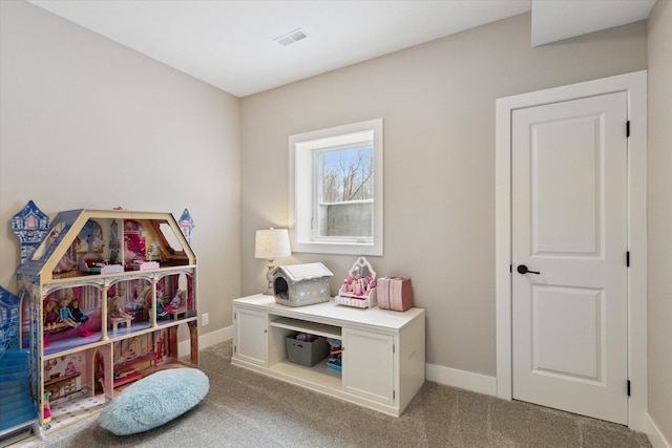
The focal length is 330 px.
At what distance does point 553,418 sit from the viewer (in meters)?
2.00

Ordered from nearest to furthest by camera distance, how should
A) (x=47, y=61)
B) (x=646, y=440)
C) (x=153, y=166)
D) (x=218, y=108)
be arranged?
(x=646, y=440) < (x=47, y=61) < (x=153, y=166) < (x=218, y=108)

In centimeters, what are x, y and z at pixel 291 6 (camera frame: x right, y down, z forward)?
(-29, -143, 217)

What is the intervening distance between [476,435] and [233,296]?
2.58 metres

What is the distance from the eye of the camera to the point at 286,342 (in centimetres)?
281

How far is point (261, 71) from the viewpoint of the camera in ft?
10.0

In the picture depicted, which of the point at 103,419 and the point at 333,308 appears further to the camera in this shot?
the point at 333,308

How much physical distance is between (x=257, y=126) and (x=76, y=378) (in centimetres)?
263

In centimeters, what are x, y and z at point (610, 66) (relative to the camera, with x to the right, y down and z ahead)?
(164, -94, 197)

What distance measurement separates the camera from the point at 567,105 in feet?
6.76

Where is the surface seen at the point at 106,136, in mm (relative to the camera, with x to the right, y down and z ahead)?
(-1749, -664, 2512)

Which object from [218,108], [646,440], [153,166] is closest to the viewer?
[646,440]

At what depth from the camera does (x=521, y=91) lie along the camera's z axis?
2211mm

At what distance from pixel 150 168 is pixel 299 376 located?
2.11 metres

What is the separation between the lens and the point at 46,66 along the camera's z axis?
220 cm

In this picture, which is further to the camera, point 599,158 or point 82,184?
point 82,184

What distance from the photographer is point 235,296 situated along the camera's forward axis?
3584mm

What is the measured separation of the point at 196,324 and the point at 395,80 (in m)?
2.60

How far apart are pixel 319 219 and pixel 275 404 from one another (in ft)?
5.69

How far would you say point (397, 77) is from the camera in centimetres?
268

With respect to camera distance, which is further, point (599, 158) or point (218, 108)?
point (218, 108)

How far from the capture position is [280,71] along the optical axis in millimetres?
3053

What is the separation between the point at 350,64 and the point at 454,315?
2260 millimetres
